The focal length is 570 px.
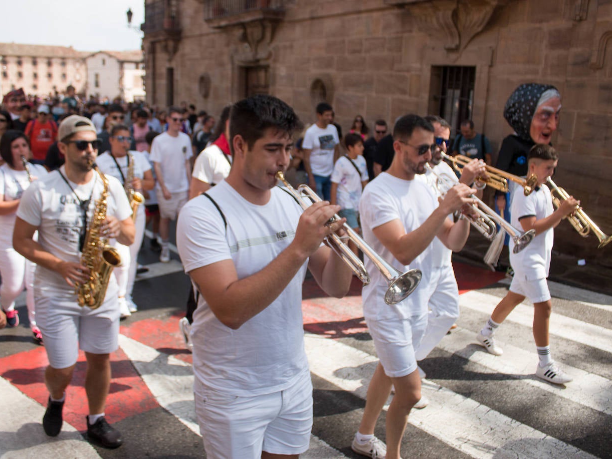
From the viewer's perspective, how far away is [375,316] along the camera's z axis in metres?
3.23

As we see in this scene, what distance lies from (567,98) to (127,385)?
7.25 m

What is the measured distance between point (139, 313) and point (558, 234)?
6.26 meters

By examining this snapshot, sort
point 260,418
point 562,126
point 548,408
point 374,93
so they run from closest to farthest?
point 260,418 < point 548,408 < point 562,126 < point 374,93

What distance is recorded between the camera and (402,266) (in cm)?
359

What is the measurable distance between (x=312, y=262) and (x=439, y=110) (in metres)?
9.13

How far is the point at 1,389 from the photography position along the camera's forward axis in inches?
170

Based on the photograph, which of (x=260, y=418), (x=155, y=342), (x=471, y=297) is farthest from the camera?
(x=471, y=297)

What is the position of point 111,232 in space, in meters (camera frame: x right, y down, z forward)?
(-1.23, 0.02, 3.56)

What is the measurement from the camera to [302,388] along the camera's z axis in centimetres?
243

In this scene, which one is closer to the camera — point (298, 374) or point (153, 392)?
point (298, 374)

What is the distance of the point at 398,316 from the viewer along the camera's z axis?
3.20 m

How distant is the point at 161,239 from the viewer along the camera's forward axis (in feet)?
26.0

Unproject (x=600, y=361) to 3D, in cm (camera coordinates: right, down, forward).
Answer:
(258, 115, 503)

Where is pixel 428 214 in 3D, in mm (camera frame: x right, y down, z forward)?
(754, -91, 3515)

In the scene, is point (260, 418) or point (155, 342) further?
point (155, 342)

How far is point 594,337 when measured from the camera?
554cm

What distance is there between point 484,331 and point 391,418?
2.30 metres

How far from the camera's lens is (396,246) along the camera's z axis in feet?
10.4

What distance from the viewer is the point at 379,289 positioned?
128 inches

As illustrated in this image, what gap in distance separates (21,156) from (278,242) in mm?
3723

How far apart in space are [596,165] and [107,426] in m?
7.37
